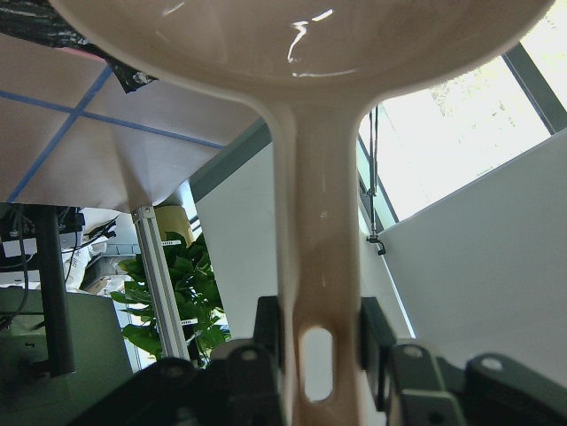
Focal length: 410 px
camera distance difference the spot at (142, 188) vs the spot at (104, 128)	17.7 cm
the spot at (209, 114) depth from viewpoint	59.2 cm
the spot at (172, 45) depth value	19.6 cm
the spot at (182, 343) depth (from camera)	72.5 cm
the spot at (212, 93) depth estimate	16.7 cm
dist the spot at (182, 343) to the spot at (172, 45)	62.6 cm
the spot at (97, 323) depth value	89.3 cm
